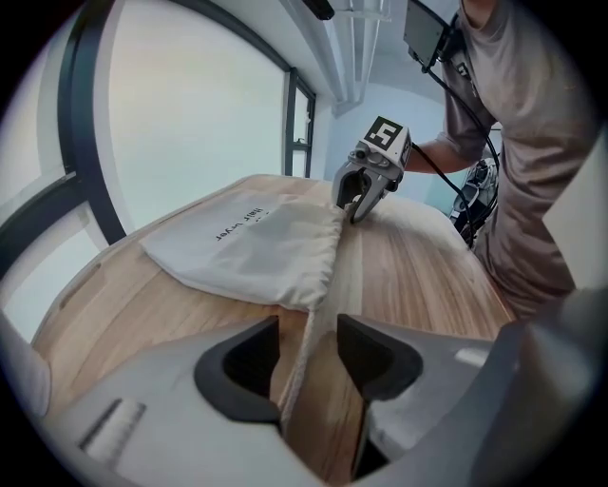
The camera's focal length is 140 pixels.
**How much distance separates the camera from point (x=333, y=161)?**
About 2097 mm from the camera.

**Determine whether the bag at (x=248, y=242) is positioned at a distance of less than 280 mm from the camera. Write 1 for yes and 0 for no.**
1

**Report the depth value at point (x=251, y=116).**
The depth is 832 mm.

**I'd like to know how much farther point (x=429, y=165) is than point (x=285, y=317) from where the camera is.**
The gap is 113 mm.

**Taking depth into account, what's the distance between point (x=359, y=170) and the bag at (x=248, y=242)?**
About 234 mm, straight-line.

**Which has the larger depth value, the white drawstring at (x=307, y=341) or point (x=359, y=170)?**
I'd go with point (x=359, y=170).

